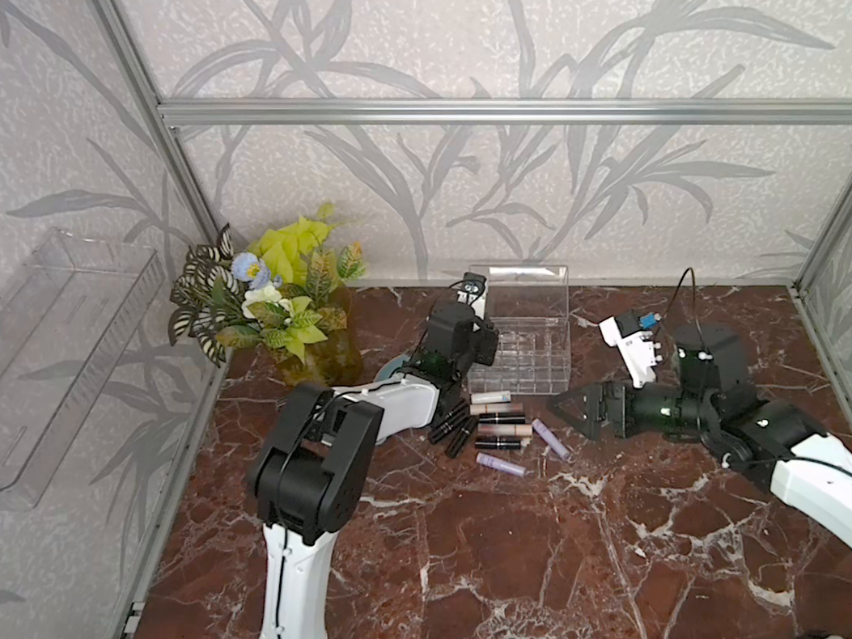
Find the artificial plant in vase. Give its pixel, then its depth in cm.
(281, 297), 89.2 cm
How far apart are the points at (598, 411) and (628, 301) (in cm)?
59.0
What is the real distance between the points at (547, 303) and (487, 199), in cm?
24.0
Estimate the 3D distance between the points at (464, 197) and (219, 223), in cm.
47.3
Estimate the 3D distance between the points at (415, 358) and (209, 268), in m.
0.357
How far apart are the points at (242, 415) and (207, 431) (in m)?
0.060
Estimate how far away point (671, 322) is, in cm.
117.4
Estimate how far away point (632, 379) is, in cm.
68.2
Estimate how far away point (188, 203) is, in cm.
107.4
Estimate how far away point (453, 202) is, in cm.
112.9
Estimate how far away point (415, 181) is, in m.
1.093
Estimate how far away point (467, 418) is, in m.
1.018
